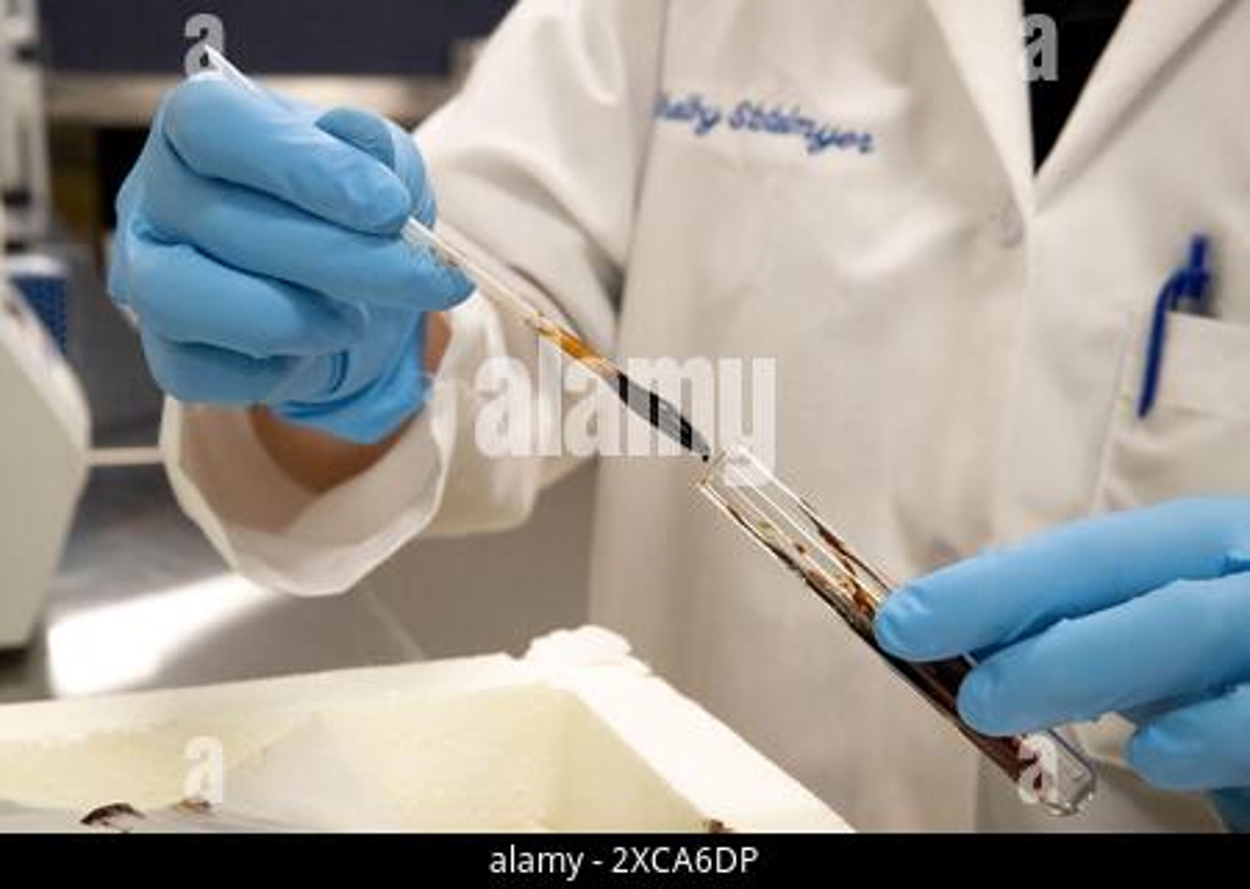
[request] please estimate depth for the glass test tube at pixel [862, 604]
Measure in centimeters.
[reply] Roughly 60.6 cm
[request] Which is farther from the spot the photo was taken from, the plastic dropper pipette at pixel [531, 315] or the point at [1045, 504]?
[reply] The point at [1045, 504]
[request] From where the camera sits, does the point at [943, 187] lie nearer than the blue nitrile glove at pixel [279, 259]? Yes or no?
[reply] No
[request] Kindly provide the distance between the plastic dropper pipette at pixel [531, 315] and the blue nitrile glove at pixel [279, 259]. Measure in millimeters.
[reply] Roughly 75 mm
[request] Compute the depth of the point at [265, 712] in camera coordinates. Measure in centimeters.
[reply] Roughly 62.6 cm
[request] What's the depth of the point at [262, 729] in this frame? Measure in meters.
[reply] Roughly 0.624 m
